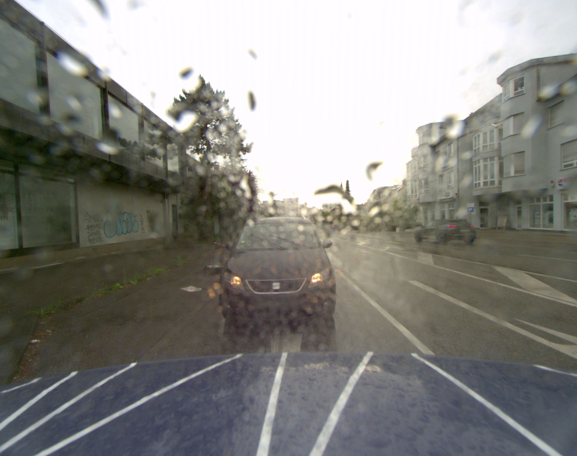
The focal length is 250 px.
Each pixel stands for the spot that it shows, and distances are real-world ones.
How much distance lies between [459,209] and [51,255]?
1146 inches

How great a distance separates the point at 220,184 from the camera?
70.2 feet

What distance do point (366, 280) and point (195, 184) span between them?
1696 cm

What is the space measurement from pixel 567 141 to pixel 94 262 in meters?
27.2

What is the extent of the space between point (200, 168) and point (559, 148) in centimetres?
2557

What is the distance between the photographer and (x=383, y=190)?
74490mm

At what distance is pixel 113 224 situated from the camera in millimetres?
11984

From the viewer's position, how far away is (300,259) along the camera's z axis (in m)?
4.11

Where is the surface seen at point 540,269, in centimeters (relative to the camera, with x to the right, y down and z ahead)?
(759, 126, 768)

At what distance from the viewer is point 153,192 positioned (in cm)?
1562

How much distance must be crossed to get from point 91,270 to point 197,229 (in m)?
10.8

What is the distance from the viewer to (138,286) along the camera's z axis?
685cm

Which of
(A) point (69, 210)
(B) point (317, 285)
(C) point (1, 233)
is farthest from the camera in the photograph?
(A) point (69, 210)

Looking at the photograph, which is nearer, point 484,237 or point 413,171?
point 484,237

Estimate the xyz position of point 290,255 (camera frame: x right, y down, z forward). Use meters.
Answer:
(0.03, 0.47, 4.35)

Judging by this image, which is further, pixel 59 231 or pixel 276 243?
pixel 59 231

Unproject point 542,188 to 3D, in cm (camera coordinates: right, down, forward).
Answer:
(1773, -278, 1779)

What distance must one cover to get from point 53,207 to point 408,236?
25785 mm

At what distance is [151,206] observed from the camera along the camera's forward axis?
1539 cm

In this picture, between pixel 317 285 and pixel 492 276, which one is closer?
pixel 317 285

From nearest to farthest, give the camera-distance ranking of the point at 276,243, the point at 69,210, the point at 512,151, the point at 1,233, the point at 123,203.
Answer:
the point at 276,243
the point at 1,233
the point at 69,210
the point at 123,203
the point at 512,151

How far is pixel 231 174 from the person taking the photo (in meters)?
28.7

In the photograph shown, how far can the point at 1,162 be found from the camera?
7177mm
